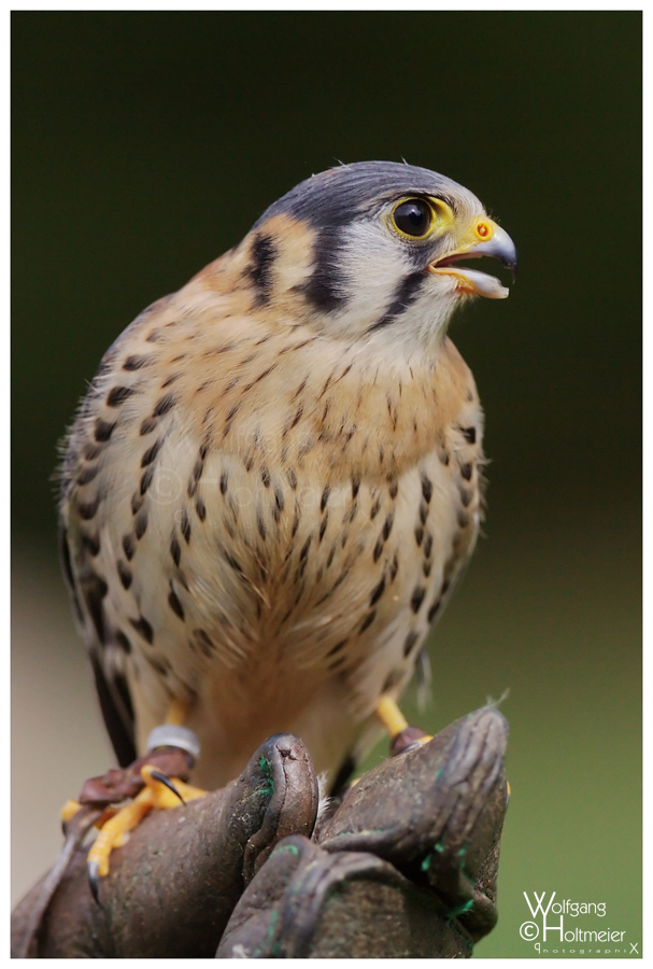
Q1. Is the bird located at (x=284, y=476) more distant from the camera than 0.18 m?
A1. Yep

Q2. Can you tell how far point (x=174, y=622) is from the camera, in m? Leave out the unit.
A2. 0.351

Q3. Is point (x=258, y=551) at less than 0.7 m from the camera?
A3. Yep

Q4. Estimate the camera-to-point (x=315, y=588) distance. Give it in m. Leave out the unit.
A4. 0.340

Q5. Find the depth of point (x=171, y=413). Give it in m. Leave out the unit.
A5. 0.334

